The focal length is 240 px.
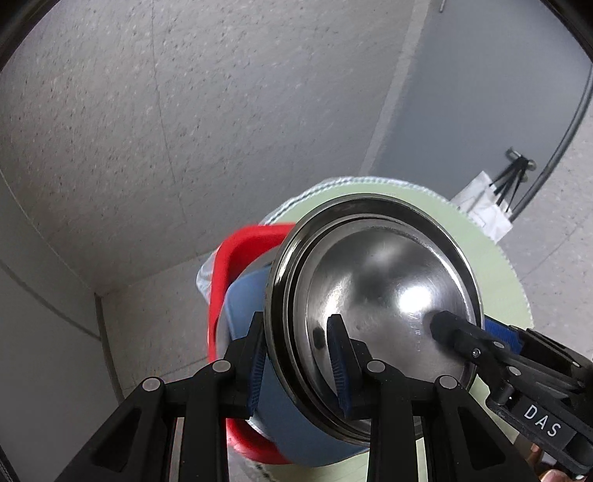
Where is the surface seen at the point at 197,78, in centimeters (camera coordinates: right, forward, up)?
(-36.1, 67.0, 59.2)

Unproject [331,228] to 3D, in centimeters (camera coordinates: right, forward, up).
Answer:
(2.2, 14.7, 0.8)

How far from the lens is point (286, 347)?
0.370 ft

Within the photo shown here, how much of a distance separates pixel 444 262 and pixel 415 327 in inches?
2.16

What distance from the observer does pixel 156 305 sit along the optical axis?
1.26 meters

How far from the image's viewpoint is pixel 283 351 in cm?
11.1

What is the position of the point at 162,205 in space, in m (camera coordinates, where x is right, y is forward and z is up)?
(-0.642, 1.009, 0.168)

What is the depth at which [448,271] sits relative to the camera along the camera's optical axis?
156mm

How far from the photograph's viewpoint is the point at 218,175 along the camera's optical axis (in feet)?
3.58

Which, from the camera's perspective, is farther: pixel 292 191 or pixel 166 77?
pixel 292 191

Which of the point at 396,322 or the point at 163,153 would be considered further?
the point at 163,153

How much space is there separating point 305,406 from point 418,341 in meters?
0.09

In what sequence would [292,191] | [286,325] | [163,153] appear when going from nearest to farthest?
[286,325]
[163,153]
[292,191]

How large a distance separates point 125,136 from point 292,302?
92.4cm

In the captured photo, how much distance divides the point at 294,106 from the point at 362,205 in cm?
105.8

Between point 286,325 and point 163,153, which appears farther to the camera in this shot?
point 163,153

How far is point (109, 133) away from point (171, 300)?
1.04 m

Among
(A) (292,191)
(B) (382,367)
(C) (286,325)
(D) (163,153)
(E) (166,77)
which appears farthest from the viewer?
(A) (292,191)

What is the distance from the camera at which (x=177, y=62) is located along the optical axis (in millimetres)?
572

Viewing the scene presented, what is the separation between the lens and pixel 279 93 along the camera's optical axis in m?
0.92

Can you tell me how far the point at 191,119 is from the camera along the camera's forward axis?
788mm

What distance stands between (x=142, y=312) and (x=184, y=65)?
1.35m

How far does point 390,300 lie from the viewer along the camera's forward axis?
0.15m
